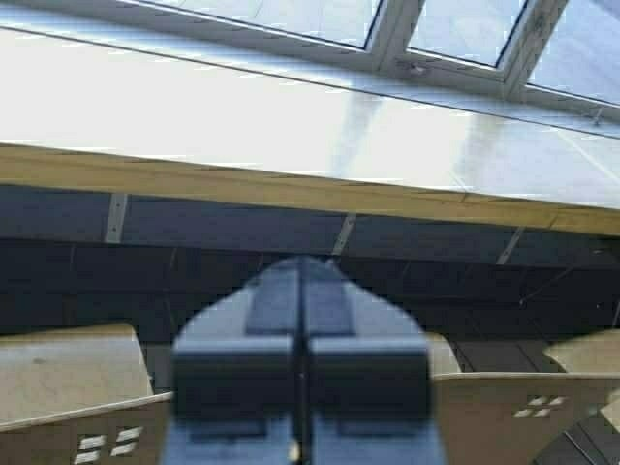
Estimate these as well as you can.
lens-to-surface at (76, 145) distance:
3.6 ft
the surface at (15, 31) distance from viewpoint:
4.6 ft
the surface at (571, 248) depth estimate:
7.4 ft
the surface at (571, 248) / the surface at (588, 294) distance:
1.0 ft
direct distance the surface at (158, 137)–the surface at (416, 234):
3.4 ft
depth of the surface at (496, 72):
6.4 ft
